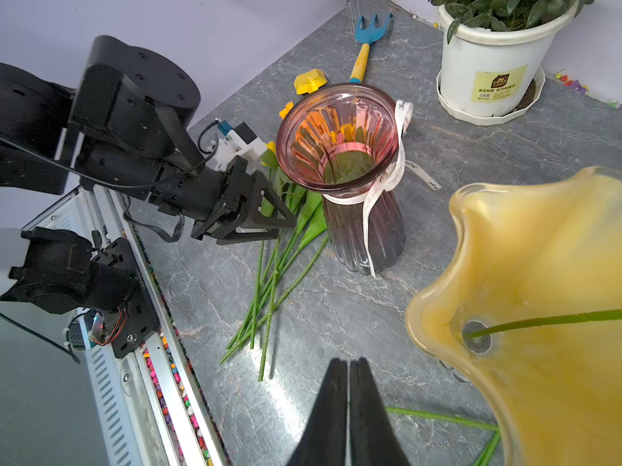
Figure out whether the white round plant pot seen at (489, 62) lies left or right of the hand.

right

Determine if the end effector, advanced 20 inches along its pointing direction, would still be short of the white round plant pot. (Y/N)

N

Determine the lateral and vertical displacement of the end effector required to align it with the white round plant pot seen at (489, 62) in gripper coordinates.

7.3 inches to the right and 4.5 inches up

